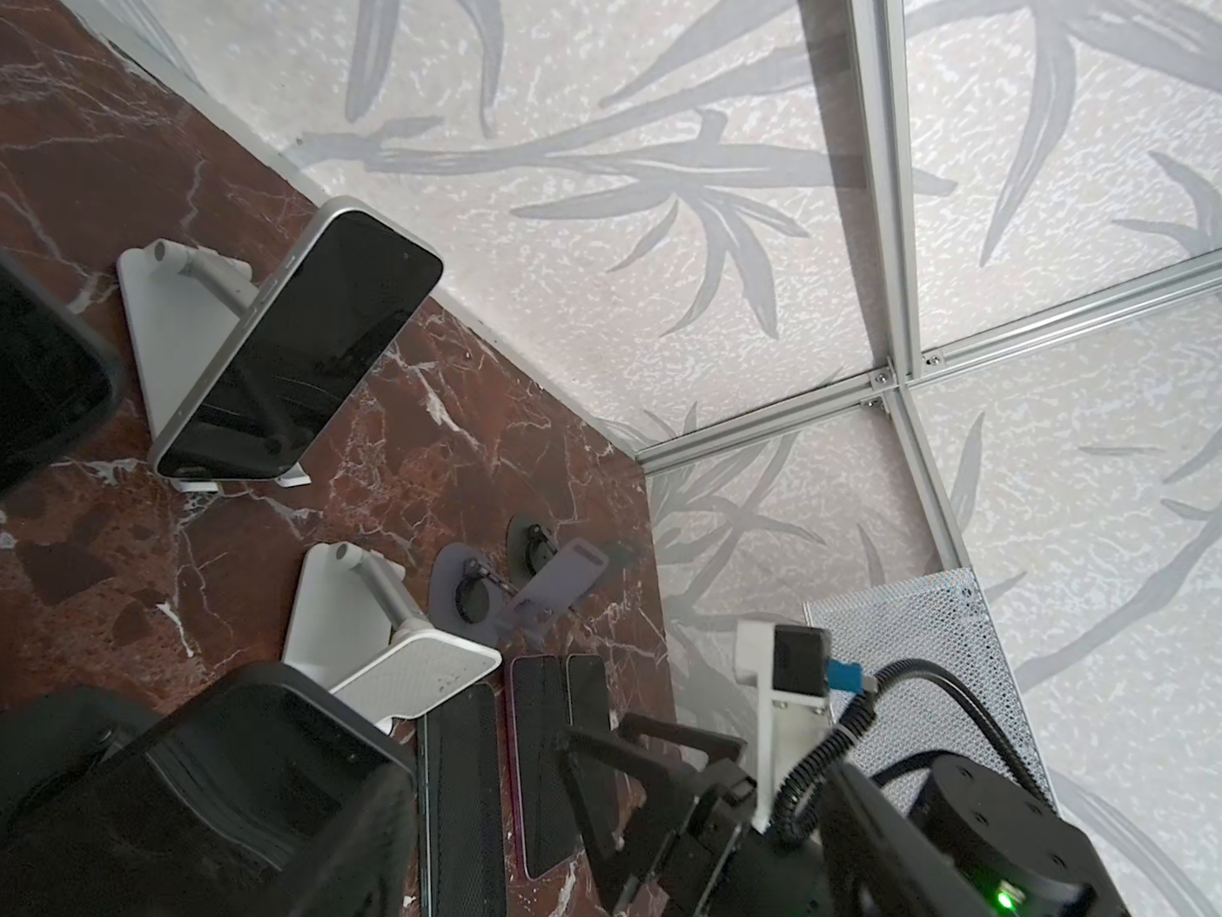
With the camera unmoved, the horizontal direction the black phone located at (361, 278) must move in to be centred is right.
The translation of the white phone stand located at (396, 651) that puts it where the black phone located at (361, 278) is, in camera coordinates, is 1.0 centimeters left, 15.7 centimeters up and 1.3 centimeters back.
